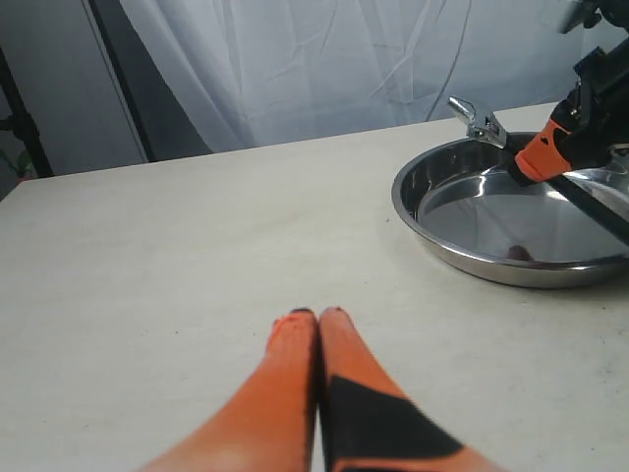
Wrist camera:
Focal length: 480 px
the point at [587, 302] camera distance: 360 mm
the point at [585, 148] camera distance: 335 mm
the point at [556, 355] camera distance: 326 mm
the point at [625, 386] camera distance: 300 mm
the point at [588, 286] camera distance: 372 mm
the point at [136, 77] camera distance: 878 mm
estimated 3D distance, the point at [585, 148] to the point at [28, 132]: 833 mm
estimated depth of the point at [28, 132]: 826 mm
